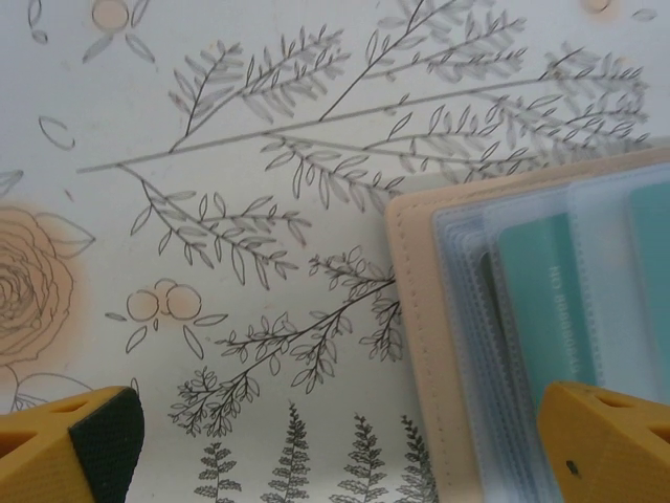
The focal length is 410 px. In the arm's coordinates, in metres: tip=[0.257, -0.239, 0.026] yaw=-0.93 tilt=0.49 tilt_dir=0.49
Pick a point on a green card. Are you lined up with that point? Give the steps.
Green card: pixel (544, 304)
Going straight down, the gripper lands at: (334, 384)
Gap right in the image ≈ 0.051 m
Gap up in the image ≈ 0.020 m
Image right, in the arm's axes = (cos(yaw), sin(yaw)) = (cos(-0.93), sin(-0.93)) = (0.598, -0.802)
Image up, in the arm's axes = (-sin(yaw), cos(yaw)) = (0.802, 0.598)
Move = gap right * image right + gap up * image up = 0.051 * (0.598, -0.802) + 0.020 * (0.802, 0.598) = (0.047, -0.029) m
New position = tip + move = (0.257, -0.239) + (0.047, -0.029) = (0.304, -0.268) m
Distance to move = sqrt(0.047^2 + (-0.029)^2) = 0.055 m
Lined up (within 0.02 m)? 0.055 >= 0.02, so no
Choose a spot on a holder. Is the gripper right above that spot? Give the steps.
Holder: pixel (419, 314)
Going straight down, the gripper lands at: (334, 384)
Gap right in the image ≈ 0.023 m
Gap up in the image ≈ 0.018 m
Image right, in the arm's axes = (cos(yaw), sin(yaw)) = (cos(-0.93), sin(-0.93)) = (0.598, -0.802)
Image up, in the arm's axes = (-sin(yaw), cos(yaw)) = (0.802, 0.598)
Move = gap right * image right + gap up * image up = 0.023 * (0.598, -0.802) + 0.018 * (0.802, 0.598) = (0.028, -0.008) m
New position = tip + move = (0.257, -0.239) + (0.028, -0.008) = (0.285, -0.247) m
Distance to move = sqrt(0.028^2 + (-0.008)^2) = 0.029 m
Lined up (within 0.02 m)? 0.029 >= 0.02, so no
